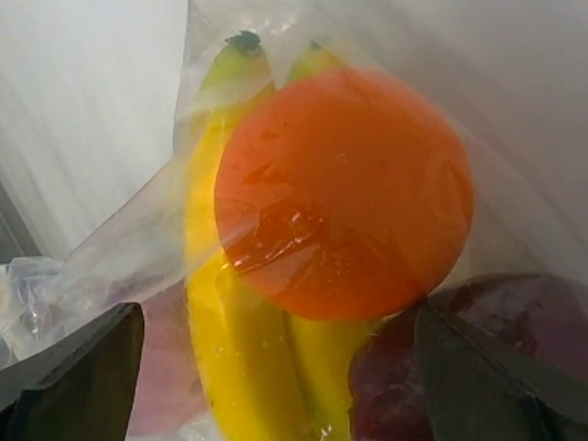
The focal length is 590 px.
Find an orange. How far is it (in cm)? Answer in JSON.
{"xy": [346, 188], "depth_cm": 14.3}
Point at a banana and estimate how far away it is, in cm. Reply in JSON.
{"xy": [240, 331], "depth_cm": 16.8}
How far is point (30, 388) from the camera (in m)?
0.089
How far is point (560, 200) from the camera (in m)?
0.195
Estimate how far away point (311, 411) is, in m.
0.170
